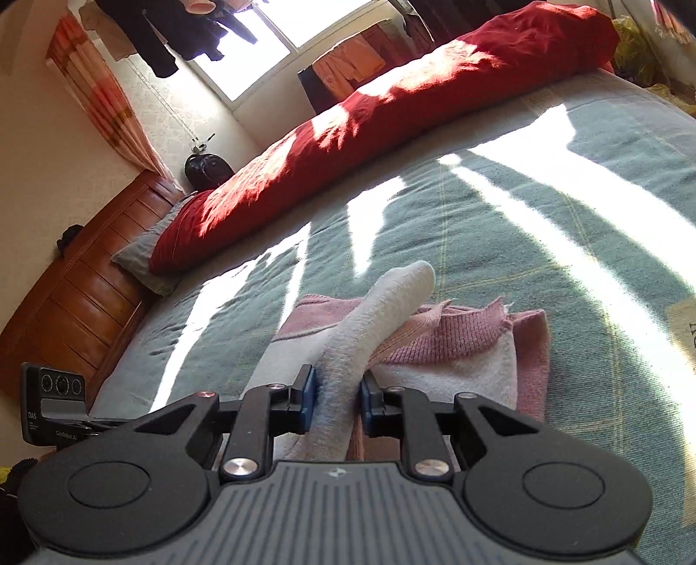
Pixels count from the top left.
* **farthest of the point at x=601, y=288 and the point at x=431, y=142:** the point at x=431, y=142
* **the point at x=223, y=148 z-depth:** 2293 mm
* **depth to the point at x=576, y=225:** 259 mm
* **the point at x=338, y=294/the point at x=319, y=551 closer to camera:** the point at x=319, y=551
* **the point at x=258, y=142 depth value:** 2610 mm
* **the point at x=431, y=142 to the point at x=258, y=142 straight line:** 2434 mm
